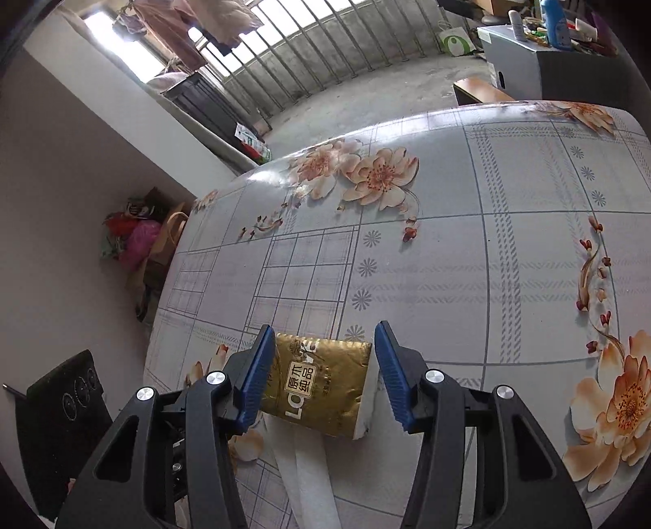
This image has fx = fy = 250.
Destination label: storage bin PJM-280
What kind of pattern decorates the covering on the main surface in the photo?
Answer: Flowers and a plaid grid
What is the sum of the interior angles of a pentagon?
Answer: The interior angles of a pentagon add up to 540 degrees.
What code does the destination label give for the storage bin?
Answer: PJM-280
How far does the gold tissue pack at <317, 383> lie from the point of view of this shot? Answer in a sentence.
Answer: The gold tissue pack at <317, 383> sits about 0.123 m away.
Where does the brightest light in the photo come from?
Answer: The barred window at the top
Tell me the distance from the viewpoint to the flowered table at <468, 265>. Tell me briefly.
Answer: Looks like 0.140 m.
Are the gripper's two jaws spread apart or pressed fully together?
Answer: Spread apart
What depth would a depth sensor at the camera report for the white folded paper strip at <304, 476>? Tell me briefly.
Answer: 0.124 m.
